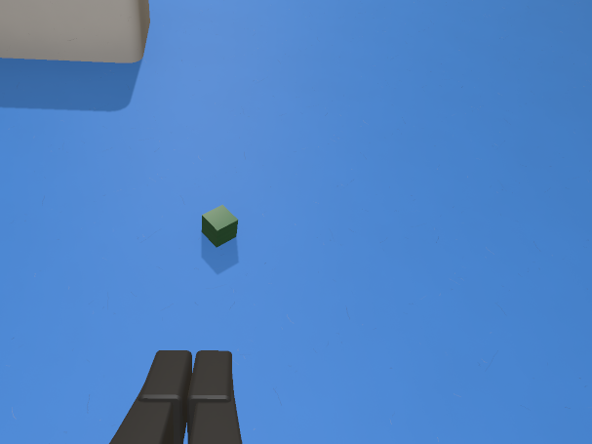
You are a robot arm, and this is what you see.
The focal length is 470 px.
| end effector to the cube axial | 8.5 inches |
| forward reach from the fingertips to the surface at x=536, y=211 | 10.9 inches |
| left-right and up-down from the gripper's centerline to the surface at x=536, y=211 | right by 10.0 inches, up by 0.1 inches |
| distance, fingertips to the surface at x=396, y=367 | 8.2 inches |
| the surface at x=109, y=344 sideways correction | left by 2.6 inches |
